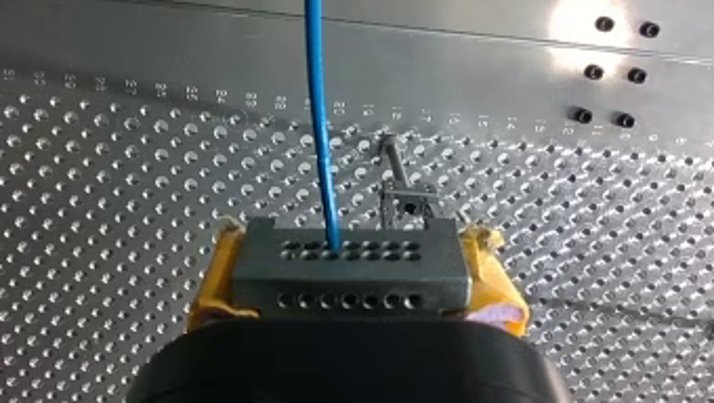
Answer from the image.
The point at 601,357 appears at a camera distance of 52.4cm.
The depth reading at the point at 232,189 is 47.4cm.
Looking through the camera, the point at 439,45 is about 43.9cm away.
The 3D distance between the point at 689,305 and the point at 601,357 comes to 8.0cm.
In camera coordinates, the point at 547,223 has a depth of 48.4cm.
